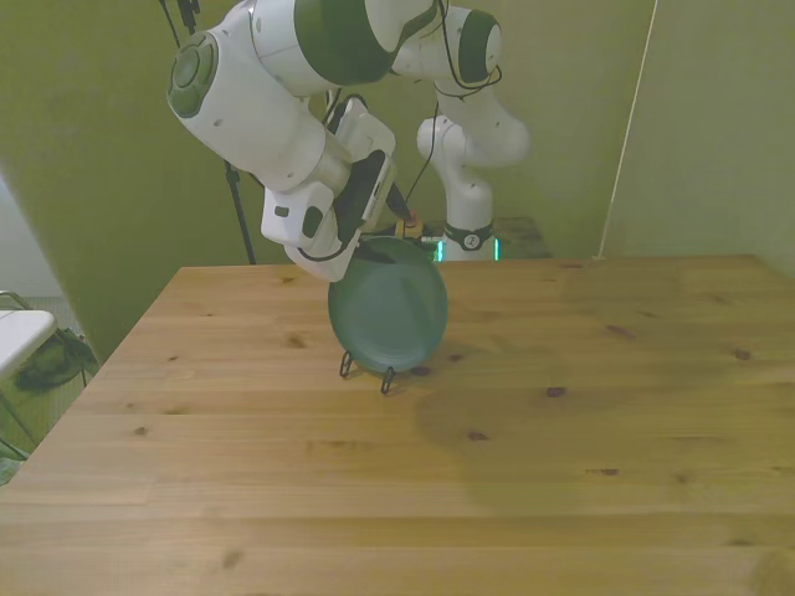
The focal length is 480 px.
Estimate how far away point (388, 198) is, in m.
0.631
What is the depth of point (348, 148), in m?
0.540
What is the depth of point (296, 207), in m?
0.496
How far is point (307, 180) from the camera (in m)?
0.481
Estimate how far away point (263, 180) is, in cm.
48.4
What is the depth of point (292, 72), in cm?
43.8
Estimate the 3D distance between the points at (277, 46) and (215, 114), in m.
0.087
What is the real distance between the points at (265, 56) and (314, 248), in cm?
19.1
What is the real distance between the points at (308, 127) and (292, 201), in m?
0.076
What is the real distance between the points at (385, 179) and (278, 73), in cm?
20.0
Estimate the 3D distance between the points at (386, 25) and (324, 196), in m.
0.169
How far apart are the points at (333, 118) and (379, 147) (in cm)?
6.9
